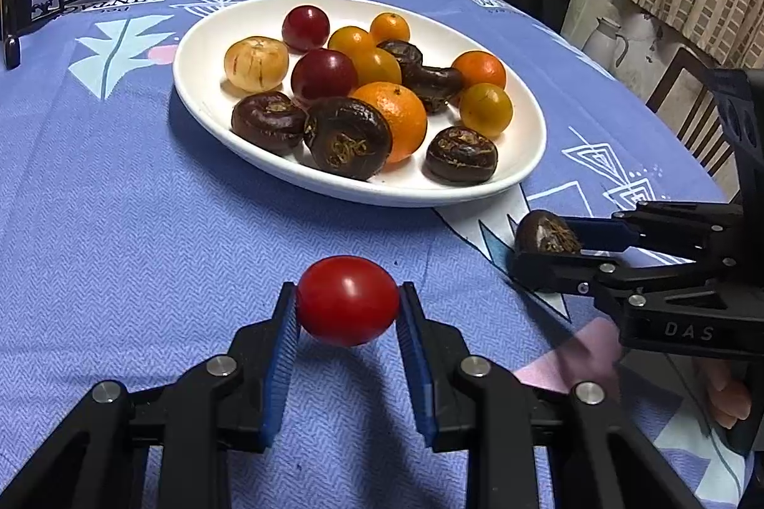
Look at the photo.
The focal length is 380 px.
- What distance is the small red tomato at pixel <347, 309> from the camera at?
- 105 mm
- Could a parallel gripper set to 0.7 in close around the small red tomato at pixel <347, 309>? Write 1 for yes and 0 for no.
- 0
